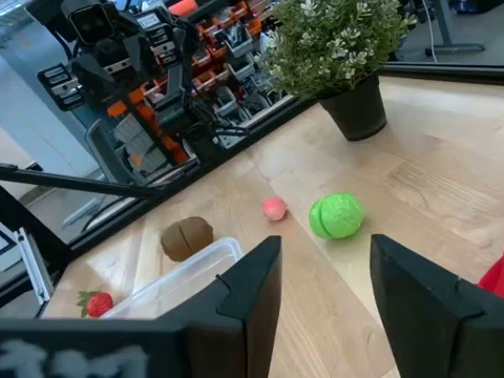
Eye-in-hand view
1. I'm trying to figure out the layout here. Is the green ball on the left or the right of the brown oval toy fruit @ (187,236) in the photo?
[A] left [B] right
B
2. I'm curious, is the green ball narrower than 4 cm?
[A] Yes [B] No
B
3. in this photo, which way does the bushy potted plant have to slide to end up at the brown oval toy fruit @ (187,236): right or left?
[A] right [B] left
B
